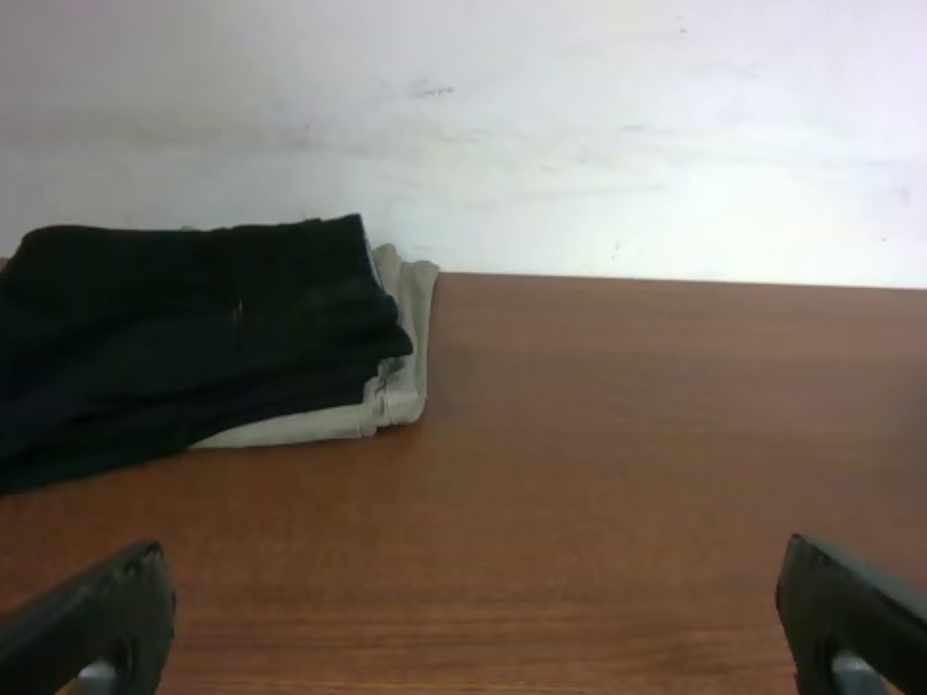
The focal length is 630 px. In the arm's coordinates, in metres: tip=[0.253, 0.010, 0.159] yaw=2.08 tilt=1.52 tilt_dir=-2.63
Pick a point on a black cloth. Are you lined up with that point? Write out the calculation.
Black cloth: pixel (172, 336)
Spot straight below the gripper: below the image
Gap right in the image ≈ -0.195 m
Gap up in the image ≈ 0.287 m
Image right, in the arm's axes = (cos(yaw), sin(yaw)) = (cos(2.08), sin(2.08)) = (-0.487, 0.873)
Image up, in the arm's axes = (-sin(yaw), cos(yaw)) = (-0.873, -0.487)
Move = gap right × image right + gap up × image up = -0.195 × (-0.487, 0.873) + 0.287 × (-0.873, -0.487) = (-0.156, -0.310) m
Target = tip + move = (0.253, 0.010) + (-0.156, -0.310) = (0.097, -0.300) m
Length of the move = √((-0.156)² + (-0.310)²) = 0.347 m
Lined up (within 0.02 m)? 0.347 ≥ 0.02, so no
